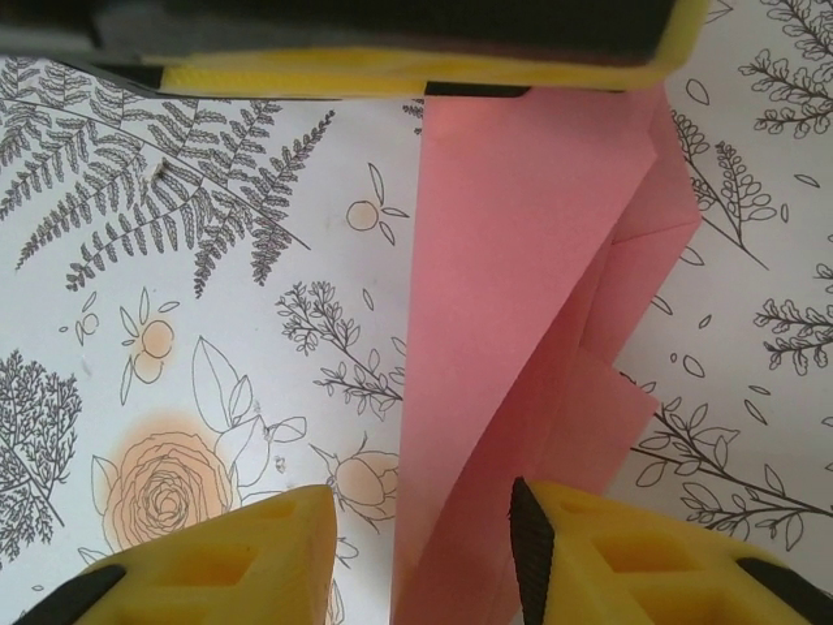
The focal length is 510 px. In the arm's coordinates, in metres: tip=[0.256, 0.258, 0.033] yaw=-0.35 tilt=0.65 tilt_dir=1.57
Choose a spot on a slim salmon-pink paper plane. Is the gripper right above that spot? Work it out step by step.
Slim salmon-pink paper plane: pixel (492, 400)
Where the gripper would land: (434, 499)
Error right in the image ≈ 0.012 m
Error up in the image ≈ 0.019 m
Image right, in the arm's axes = (cos(yaw), sin(yaw)) = (cos(-0.35), sin(-0.35)) = (0.939, -0.343)
Image up, in the arm's axes = (-sin(yaw), cos(yaw)) = (0.343, 0.939)
Move = error right × image right + error up × image up = 0.012 × (0.939, -0.343) + 0.019 × (0.343, 0.939) = (0.018, 0.014) m
Goal = tip + move = (0.256, 0.258) + (0.018, 0.014) = (0.274, 0.272) m
Length of the move = √(0.018² + 0.014²) = 0.023 m
Lined up (within 0.02 m)? 0.023 ≥ 0.02, so no
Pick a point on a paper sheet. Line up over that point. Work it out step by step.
Paper sheet: pixel (184, 402)
Where the gripper would land: (434, 499)
Error right in the image ≈ -0.072 m
Error up in the image ≈ 0.019 m
Image right, in the arm's axes = (cos(yaw), sin(yaw)) = (cos(-0.35), sin(-0.35)) = (0.939, -0.343)
Image up, in the arm's axes = (-sin(yaw), cos(yaw)) = (0.343, 0.939)
Move = error right × image right + error up × image up = -0.072 × (0.939, -0.343) + 0.019 × (0.343, 0.939) = (-0.061, 0.043) m
Goal = tip + move = (0.256, 0.258) + (-0.061, 0.043) = (0.195, 0.301) m
Length of the move = √((-0.061)² + 0.043²) = 0.075 m
Lined up before the move (within 0.02 m)? 0.075 ≥ 0.02, so no
